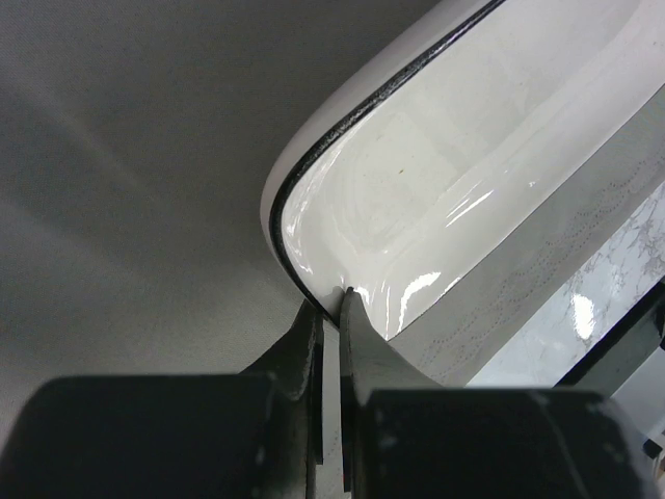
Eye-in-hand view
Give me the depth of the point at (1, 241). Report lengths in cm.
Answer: The depth of the point at (1, 241) is 11.5 cm.
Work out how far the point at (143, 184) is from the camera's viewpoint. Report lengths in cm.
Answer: The camera is separated from the point at (143, 184) by 12.7 cm.
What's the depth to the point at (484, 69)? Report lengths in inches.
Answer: Along the camera's viewing axis, the point at (484, 69) is 6.8 in out.
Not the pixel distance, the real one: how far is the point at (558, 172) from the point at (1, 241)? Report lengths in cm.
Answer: The straight-line distance between the point at (558, 172) and the point at (1, 241) is 25.8 cm.
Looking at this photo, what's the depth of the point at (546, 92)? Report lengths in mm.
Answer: From the viewpoint of this photo, the point at (546, 92) is 198 mm away.
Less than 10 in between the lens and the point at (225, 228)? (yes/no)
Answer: yes
